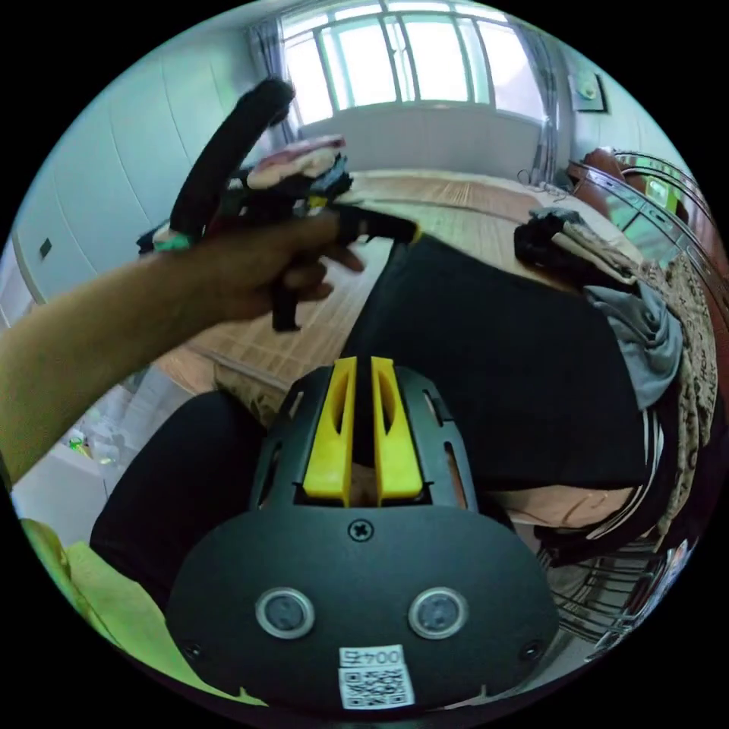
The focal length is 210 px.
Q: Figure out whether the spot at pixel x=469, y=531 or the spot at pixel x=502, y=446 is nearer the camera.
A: the spot at pixel x=469, y=531
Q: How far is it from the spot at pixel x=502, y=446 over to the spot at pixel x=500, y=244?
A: 22.0 inches
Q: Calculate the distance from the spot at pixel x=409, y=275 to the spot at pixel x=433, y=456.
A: 15.2 inches
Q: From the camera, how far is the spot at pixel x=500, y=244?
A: 18.4 inches
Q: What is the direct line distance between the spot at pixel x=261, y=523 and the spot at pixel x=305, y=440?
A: 1.3 inches
